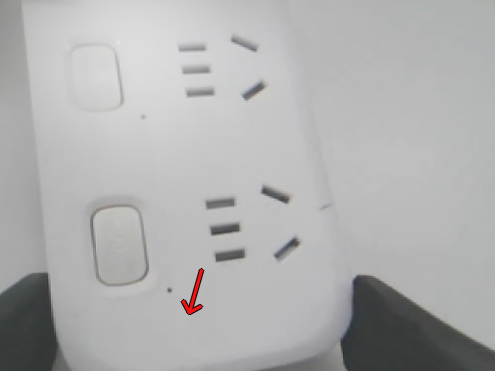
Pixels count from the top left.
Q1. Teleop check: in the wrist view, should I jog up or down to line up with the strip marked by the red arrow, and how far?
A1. 1.7 cm up in the wrist view.

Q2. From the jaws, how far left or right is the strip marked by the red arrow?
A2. Something like 0.3 cm to the left.

